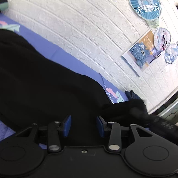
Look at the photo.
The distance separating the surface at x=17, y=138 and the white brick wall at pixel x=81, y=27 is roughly 509 mm.
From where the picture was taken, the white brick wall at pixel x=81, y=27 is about 436 mm away.
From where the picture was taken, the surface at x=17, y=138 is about 59 mm away.
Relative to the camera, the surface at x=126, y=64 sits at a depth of 580 mm.
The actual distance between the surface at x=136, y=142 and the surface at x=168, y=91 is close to 1012 mm.
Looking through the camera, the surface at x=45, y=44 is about 354 mm away.
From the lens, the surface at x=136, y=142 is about 64 mm away.
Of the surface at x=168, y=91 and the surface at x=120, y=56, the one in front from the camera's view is the surface at x=120, y=56.
